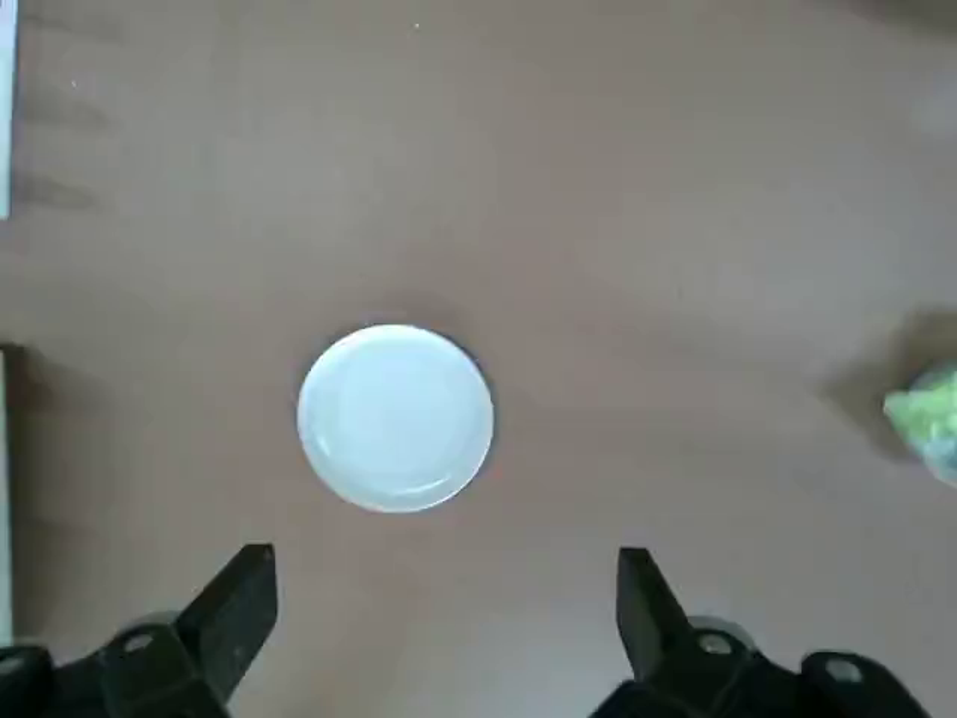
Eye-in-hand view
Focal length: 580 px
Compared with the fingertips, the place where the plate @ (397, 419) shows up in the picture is higher.
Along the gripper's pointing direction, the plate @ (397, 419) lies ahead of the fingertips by 16 inches.
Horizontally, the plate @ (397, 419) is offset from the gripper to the left.
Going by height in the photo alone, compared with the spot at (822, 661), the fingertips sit higher.
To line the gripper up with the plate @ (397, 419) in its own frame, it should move 3 inches to the left and 2 inches down.
